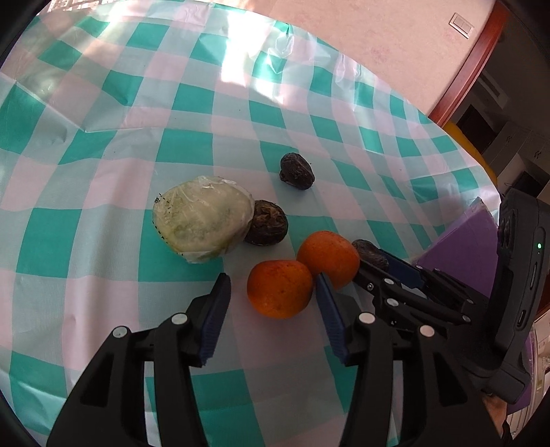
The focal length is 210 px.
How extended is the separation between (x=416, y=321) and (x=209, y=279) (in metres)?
0.121

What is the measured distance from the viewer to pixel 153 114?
204mm

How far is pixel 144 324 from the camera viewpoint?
3.66 inches

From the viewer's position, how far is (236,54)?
0.863ft

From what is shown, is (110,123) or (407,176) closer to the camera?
(110,123)

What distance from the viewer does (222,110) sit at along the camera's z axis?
25.9 centimetres

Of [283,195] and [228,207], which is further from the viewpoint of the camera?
[283,195]

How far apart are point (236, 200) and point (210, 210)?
0.016 meters

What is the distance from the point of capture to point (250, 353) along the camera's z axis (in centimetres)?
10.7

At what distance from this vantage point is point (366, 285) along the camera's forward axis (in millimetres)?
133

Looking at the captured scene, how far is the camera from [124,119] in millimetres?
182

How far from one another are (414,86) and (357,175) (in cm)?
59.6

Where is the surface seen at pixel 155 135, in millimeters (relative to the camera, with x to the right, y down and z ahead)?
(-125, -95, 184)

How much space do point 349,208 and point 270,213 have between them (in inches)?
4.96

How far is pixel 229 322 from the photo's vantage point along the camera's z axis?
0.378 feet

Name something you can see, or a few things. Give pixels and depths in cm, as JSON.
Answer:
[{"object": "orange", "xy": [279, 287], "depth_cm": 10.4}, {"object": "bench", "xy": [102, 192], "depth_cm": 12.4}]

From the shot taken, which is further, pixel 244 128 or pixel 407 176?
pixel 407 176

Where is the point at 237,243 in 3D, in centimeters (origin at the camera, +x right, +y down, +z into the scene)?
(-2.0, 1.0, 11.5)
